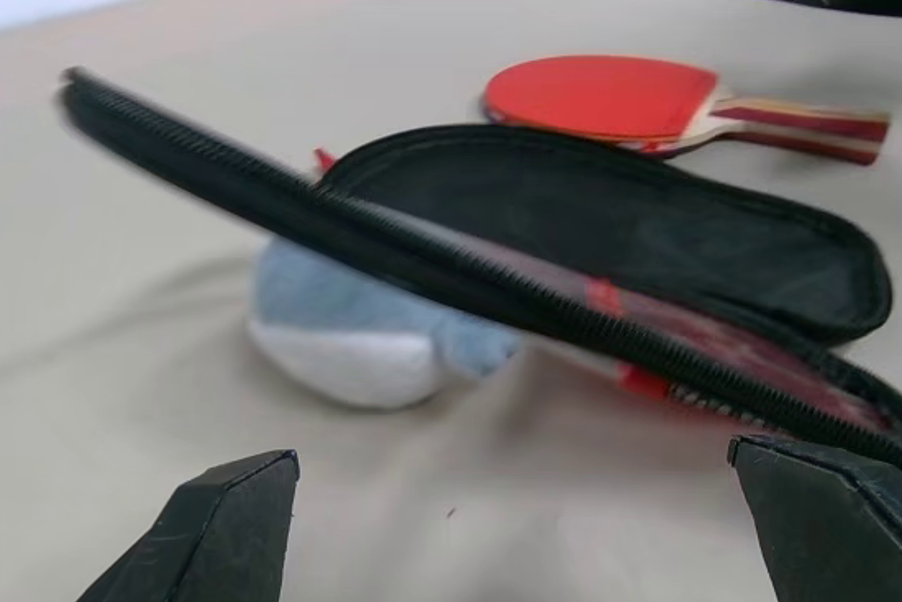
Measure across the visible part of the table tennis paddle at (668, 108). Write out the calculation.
Physical size: about 22.3 cm
Endpoints: (498, 74), (878, 150)
Size in pixels = sqrt((878 - 498)^2 + (150 - 74)^2) = 388 px
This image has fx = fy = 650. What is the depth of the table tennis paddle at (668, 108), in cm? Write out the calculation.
Depth = focal length * physical size / size in pixels = 650 * 22.3 / 388 = 37.4 cm
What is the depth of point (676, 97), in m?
0.39
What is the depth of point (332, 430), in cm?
19.7
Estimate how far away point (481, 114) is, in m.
0.40
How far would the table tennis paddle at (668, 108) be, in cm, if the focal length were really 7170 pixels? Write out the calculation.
Depth = focal length * physical size / size in pixels = 7170 * 22.3 / 388 = 412.1 cm
